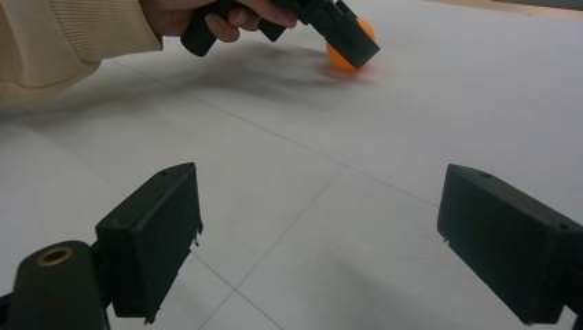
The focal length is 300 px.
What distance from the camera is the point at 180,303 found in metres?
0.13

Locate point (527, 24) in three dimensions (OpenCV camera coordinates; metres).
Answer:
(0.240, -0.143, 0.301)

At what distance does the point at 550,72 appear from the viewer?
0.778 ft

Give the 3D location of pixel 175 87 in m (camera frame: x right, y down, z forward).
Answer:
(-0.102, -0.068, 0.262)

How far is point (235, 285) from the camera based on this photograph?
133 mm

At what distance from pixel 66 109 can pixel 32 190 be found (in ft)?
0.31

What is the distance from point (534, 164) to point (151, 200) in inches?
7.87

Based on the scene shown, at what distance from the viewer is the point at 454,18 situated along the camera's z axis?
1.061 feet

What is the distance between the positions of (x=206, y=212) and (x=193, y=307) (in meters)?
0.05

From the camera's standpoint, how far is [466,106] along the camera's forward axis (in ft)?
0.70

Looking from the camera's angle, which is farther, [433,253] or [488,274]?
[433,253]

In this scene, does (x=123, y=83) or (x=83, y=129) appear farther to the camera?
(x=123, y=83)

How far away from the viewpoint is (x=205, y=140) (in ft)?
0.68

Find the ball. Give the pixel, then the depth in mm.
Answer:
(340, 57), 241 mm

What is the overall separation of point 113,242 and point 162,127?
17.4cm

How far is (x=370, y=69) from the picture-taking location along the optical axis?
0.851ft

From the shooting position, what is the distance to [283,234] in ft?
0.49

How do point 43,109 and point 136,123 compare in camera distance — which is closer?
point 136,123
